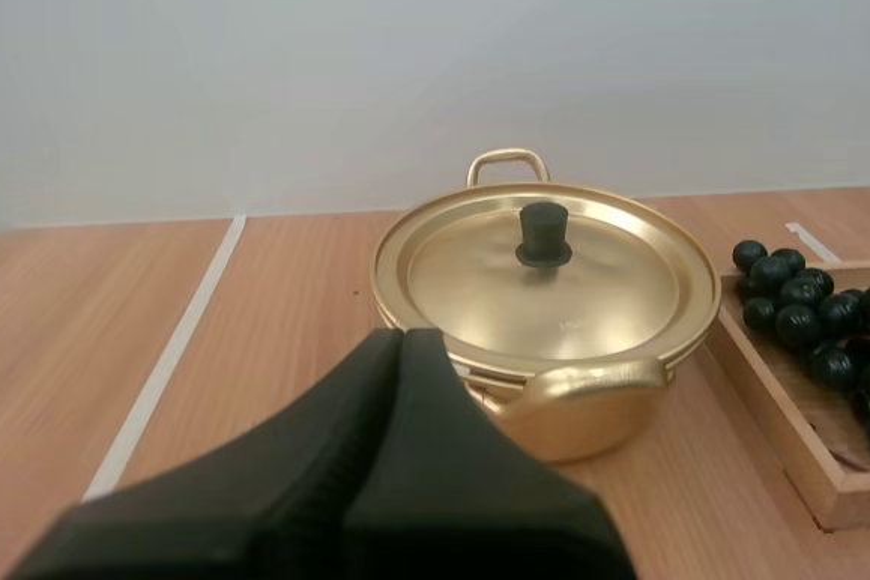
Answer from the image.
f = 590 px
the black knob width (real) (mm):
21
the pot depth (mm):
246
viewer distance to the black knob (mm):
277
